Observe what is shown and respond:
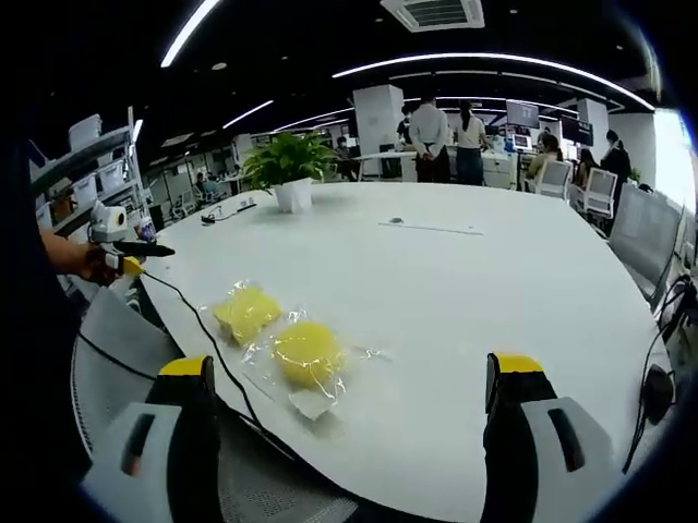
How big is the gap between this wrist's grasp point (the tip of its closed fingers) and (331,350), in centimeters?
12.1

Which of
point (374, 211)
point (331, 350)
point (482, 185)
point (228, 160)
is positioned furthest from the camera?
point (228, 160)

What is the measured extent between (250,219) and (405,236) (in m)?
0.700

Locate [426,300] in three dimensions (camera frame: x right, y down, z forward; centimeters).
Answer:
(11.9, 6.7, 34.2)

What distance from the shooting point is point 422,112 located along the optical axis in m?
2.033

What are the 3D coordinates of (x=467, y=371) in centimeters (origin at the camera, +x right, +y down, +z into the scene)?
(13.5, 13.2, 21.8)

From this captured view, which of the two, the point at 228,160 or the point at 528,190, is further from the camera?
the point at 228,160

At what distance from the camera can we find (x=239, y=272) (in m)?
0.511

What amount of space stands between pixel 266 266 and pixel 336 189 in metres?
0.777

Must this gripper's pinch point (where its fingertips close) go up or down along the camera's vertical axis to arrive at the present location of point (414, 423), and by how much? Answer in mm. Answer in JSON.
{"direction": "down", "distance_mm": 110}

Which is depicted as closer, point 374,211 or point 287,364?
point 287,364

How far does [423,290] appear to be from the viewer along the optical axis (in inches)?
14.36

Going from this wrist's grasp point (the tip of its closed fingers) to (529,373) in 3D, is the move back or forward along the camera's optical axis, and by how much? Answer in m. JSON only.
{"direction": "back", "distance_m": 0.063}

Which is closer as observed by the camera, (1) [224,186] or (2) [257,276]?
(2) [257,276]

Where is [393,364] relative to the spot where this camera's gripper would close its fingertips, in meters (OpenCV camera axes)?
(0.039, 0.073, 0.123)

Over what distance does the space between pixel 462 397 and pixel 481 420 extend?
0.120ft

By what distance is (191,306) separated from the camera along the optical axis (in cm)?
40.6

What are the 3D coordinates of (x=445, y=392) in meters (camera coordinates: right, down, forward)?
(0.102, 0.147, 0.202)

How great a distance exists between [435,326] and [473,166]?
2.677 metres

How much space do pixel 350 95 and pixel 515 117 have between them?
452.4cm

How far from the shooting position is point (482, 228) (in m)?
0.539

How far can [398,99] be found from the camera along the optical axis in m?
4.921

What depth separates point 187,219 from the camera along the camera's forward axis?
1356mm

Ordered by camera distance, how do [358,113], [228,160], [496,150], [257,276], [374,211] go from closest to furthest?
1. [257,276]
2. [374,211]
3. [496,150]
4. [358,113]
5. [228,160]

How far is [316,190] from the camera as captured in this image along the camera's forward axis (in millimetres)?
1265

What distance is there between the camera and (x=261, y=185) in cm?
83.7

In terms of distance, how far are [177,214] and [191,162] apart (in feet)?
5.560
